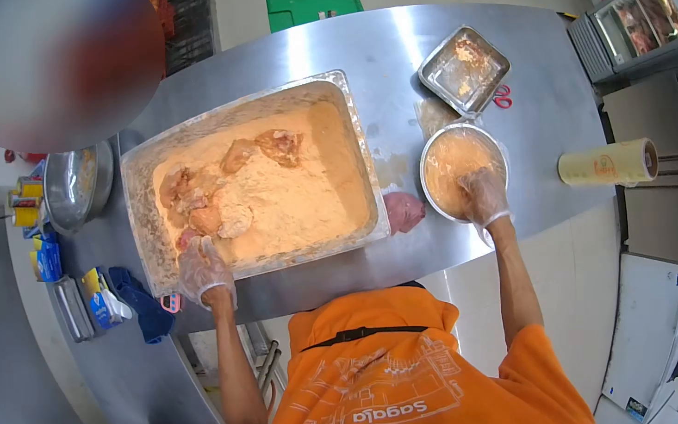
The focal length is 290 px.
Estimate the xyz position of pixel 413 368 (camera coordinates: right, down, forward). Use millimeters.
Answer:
(99, 212, 334)

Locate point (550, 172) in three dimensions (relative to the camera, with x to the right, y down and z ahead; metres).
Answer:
(0.598, -0.113, 0.638)

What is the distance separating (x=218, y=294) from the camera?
476 millimetres

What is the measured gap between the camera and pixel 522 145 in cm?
65.1

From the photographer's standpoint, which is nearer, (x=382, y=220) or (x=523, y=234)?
(x=382, y=220)

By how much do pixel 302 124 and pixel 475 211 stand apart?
416 millimetres

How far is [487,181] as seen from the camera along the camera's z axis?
1.640 feet

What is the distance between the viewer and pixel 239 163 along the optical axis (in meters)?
0.60

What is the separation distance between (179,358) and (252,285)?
35.6cm

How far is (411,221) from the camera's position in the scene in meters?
0.63

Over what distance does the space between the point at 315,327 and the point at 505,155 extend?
1.858 ft

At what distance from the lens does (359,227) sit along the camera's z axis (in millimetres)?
564

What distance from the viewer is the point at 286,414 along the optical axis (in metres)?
0.31

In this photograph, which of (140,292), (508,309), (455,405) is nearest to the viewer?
(455,405)

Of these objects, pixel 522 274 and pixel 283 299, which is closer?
pixel 522 274

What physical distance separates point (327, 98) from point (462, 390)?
22.20 inches

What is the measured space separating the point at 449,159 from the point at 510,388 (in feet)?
1.55

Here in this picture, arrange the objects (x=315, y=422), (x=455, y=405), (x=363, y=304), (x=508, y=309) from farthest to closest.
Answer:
(x=363, y=304) > (x=508, y=309) > (x=315, y=422) > (x=455, y=405)

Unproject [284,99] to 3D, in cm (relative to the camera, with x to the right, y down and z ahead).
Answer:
(-11.0, -22.2, 52.7)

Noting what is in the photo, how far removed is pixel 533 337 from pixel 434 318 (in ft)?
0.86

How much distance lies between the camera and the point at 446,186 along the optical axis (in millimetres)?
586

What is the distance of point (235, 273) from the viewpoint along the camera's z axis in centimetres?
51.4
